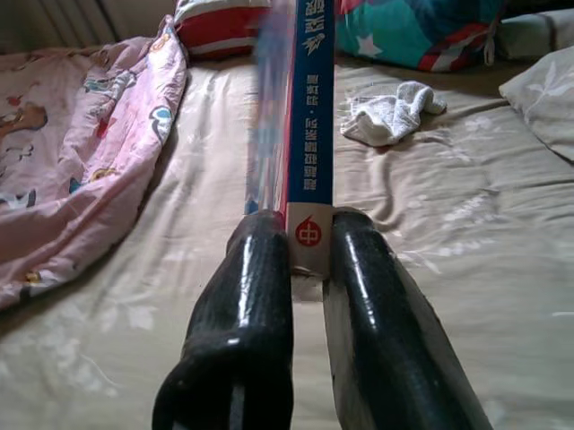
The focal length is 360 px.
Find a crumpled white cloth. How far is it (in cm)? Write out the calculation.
Location: (392, 111)
Opposite edges: (349, 137), (428, 86)
Size in pixels = sqrt((428 - 349)^2 + (137 - 86)^2) = 94 px
True size ≈ 17.8 cm
Distance from the camera = focal length * true size / size in pixels = 360 * 17.8 / 94 = 68.2 cm
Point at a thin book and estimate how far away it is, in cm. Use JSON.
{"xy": [309, 107], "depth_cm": 9.2}
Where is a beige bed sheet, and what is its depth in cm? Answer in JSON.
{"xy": [467, 233], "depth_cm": 44.8}
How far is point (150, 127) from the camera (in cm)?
69.9
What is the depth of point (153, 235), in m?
0.537
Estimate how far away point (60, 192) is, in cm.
60.1
